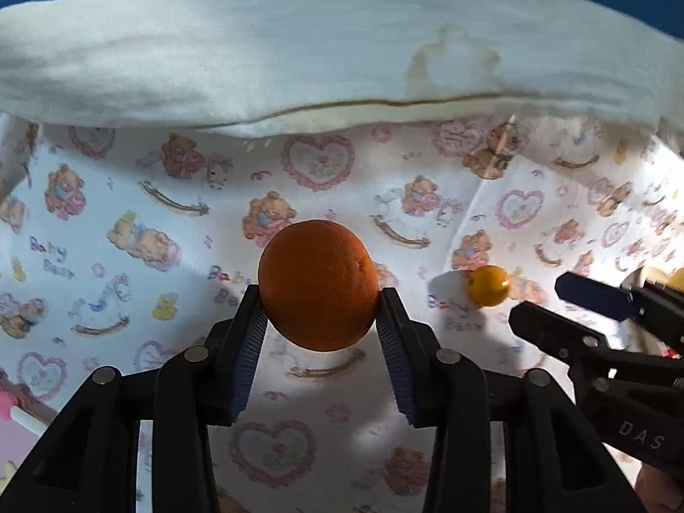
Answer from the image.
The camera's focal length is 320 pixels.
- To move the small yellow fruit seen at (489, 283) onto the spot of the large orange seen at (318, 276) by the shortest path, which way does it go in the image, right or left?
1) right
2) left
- 2
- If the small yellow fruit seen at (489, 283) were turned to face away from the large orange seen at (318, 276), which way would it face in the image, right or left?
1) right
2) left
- 1
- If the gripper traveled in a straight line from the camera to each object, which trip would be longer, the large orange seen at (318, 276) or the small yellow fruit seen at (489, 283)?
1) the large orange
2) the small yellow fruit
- 2
